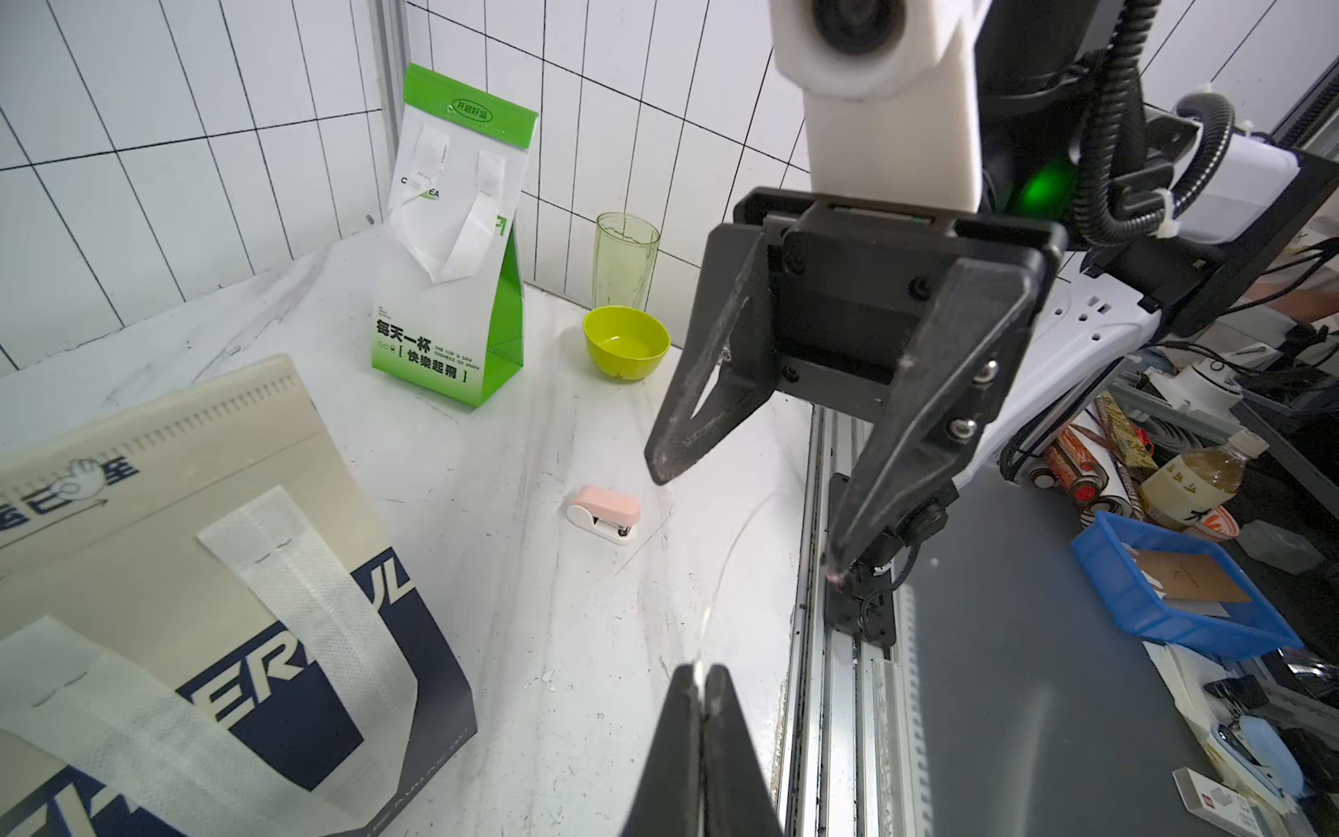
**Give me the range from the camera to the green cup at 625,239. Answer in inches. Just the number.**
23.5

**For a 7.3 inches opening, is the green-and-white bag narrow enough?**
yes

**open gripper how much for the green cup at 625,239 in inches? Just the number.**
3.2

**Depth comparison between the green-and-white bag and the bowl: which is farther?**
bowl

